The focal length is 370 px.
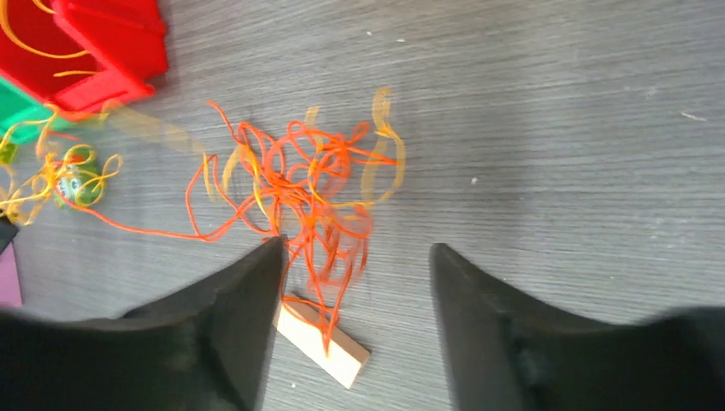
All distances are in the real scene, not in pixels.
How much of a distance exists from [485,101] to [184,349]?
0.591 ft

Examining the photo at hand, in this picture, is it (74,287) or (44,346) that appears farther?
(74,287)

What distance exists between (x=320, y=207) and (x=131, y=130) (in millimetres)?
225

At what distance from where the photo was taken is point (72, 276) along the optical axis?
0.442 meters

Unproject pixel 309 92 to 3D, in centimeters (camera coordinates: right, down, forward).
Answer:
(-3.7, -7.6, 24.7)

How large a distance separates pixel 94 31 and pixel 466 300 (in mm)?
299

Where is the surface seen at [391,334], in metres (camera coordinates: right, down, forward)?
(0.017, 0.083, 0.241)

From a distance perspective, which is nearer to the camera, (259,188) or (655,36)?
(655,36)

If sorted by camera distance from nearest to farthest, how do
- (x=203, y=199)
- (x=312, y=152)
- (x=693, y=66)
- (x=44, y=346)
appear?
(x=44, y=346)
(x=693, y=66)
(x=312, y=152)
(x=203, y=199)

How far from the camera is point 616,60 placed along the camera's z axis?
0.166 meters

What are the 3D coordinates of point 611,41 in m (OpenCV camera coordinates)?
(0.112, -0.075, 0.166)

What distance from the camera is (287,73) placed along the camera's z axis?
25.3cm

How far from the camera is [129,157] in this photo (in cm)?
35.4

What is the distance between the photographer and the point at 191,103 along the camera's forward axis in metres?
0.302

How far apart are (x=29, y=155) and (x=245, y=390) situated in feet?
1.750

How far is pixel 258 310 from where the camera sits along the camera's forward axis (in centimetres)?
11.3

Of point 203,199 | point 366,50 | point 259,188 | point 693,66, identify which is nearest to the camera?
point 693,66

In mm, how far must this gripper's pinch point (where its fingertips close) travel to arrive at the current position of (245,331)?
59

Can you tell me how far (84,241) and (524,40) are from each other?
1.575 feet

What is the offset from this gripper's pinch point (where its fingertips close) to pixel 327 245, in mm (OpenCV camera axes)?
(-22, 10, 107)

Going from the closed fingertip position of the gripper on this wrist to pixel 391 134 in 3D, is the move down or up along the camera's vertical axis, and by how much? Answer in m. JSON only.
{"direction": "up", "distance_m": 0.060}

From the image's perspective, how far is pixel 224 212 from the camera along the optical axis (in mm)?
301

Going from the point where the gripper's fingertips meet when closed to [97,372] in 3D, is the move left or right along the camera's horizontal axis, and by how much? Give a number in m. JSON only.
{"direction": "left", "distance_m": 0.033}

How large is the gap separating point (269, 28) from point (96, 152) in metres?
0.257

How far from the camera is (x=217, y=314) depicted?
3.22 inches

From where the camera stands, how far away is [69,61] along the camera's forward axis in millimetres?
332

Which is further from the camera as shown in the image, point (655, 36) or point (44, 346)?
point (655, 36)
